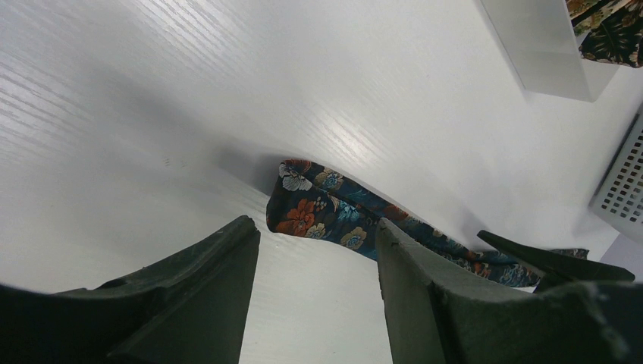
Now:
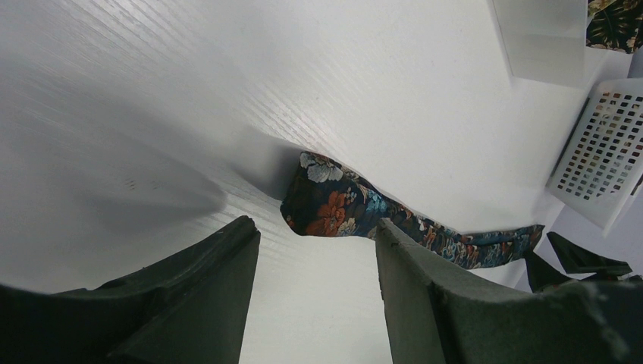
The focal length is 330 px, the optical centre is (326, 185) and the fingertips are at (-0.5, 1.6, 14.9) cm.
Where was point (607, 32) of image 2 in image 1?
[609, 48]
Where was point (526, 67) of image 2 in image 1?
[535, 81]
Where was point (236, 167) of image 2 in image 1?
[232, 168]
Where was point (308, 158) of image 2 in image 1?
[285, 169]
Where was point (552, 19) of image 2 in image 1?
[549, 37]
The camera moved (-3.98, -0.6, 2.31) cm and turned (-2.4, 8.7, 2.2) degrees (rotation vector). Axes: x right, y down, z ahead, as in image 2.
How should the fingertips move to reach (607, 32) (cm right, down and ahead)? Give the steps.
Same point in image 1: (609, 48)
Lens distortion: small
Without the rotation = (609, 48) rotated by (2.4, -8.7, -2.2) degrees = (531, 38)
Parallax in x = 531 - 607 = -76 px
Pixels from centre = 531 - 326 = 205 px
Depth = (focal length · move right - pixels from centre · move ahead) / parallax = (330 · (-3.98) - 205 · 2.31) / (-76) = (-1313.4 - 473.55) / (-76) = -1786.95 / (-76) = 23.5 cm
Right of the camera ≈ 20.3 cm
Down from the camera ≈ -11.0 cm
Offset = (right, down, depth) - fingertips = (20.3, -11.0, 23.5) - (-0.5, 1.6, 14.9) = (20.8, -12.6, 8.6) cm
If I closed now, would that point be between the fingertips? no
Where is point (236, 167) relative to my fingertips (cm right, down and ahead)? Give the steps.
Same point in image 1: (232, 168)
Lens distortion: small
Without the rotation = (232, 168) rotated by (2.4, -8.7, -2.2) degrees = (174, 158)
Parallax in x = 174 - 236 = -62 px
Pixels from centre = 174 - 326 = -152 px
Depth = (focal length · move right - pixels from centre · move ahead) / parallax = (330 · (-3.98) - (-152) · 2.31) / (-62) = (-1313.4 - (-351.12)) / (-62) = -962.28 / (-62) = 15.5 cm
Right of the camera = (x - centre x) · depth / focal length = (236 - 326) · 15.5 / 330 = -4.2 cm
Down from the camera = (y - centre y) · depth / focal length = (167 - 185) · 15.5 / 330 = -0.8 cm
Offset = (right, down, depth) - fingertips = (-4.2, -0.8, 15.5) - (-0.5, 1.6, 14.9) = (-3.7, -2.4, 0.6) cm
If I closed now, would that point be between the fingertips? no
